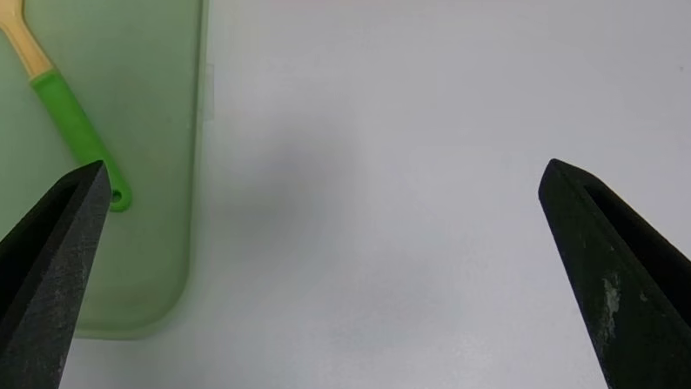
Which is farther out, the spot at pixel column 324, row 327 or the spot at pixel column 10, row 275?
The spot at pixel column 324, row 327.

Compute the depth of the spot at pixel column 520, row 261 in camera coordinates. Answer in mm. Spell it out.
Two hundred ninety-four millimetres.

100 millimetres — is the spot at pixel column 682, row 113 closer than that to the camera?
No.

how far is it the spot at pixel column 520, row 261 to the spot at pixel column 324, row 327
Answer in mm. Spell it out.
One hundred four millimetres.

